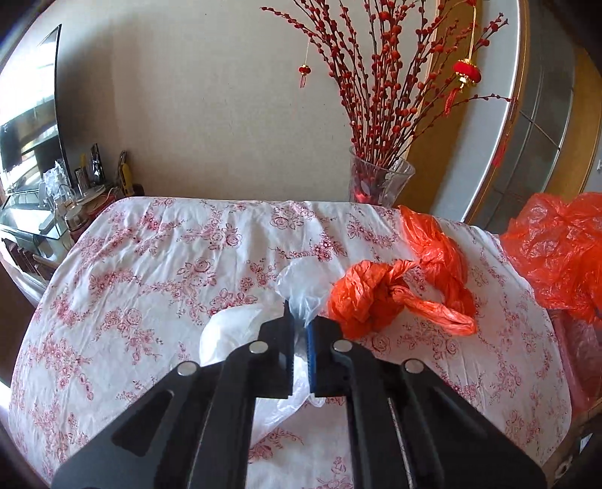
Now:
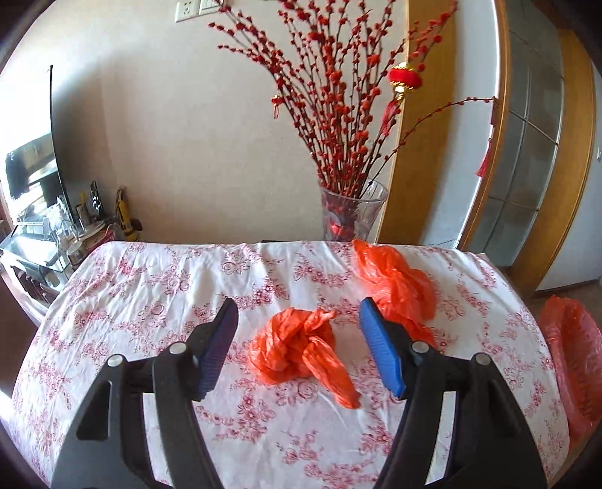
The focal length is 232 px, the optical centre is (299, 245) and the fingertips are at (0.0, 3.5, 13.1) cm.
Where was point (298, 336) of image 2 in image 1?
[380, 286]
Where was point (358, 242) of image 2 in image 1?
[403, 207]
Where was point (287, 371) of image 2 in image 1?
[366, 323]
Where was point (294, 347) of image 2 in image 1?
[378, 296]
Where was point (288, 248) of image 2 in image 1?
[338, 207]
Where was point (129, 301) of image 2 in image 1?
[164, 258]
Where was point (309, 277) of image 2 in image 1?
[362, 236]
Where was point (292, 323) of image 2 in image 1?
[377, 272]
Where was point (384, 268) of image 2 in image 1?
[430, 232]
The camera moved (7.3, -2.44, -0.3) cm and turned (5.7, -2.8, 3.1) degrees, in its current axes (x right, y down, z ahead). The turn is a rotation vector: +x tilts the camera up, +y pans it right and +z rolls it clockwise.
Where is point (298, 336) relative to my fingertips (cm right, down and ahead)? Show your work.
Match in image 1: (380, 286)
Lens distortion: small
With the camera's turn undone = (380, 286) rotated by (-5.7, 2.8, -3.1) degrees = (398, 306)
Parallax in x = 398 - 298 = 100 px
Pixels from centre = 398 - 299 = 99 px
Depth = (focal length × move right - pixels from centre × move ahead) / parallax = (232 × 7.3 - 99 × (-0.3)) / 100 = (1693.6 - (-29.7)) / 100 = 1723.3 / 100 = 17.2 cm
Right of the camera ≈ 0.0 cm
Down from the camera ≈ 7.1 cm
From the fingertips = (right, down, depth) - fingertips = (0.0, 7.1, 17.2) - (0.0, 3.5, 13.1) = (0.0, 3.6, 4.1) cm
If I closed now, would that point be between the fingertips? no
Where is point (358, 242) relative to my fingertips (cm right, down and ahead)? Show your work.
Match in image 1: (403, 207)
Lens distortion: too large to triangulate
Depth by eye ≈ 27.1 cm
Right of the camera ≈ 7.1 cm
Down from the camera ≈ -0.4 cm
From the fingertips = (right, down, depth) - fingertips = (7.1, -0.4, 27.1) - (0.0, 3.5, 13.1) = (7.1, -3.9, 14.0) cm
If I closed now, would that point be between the fingertips? no
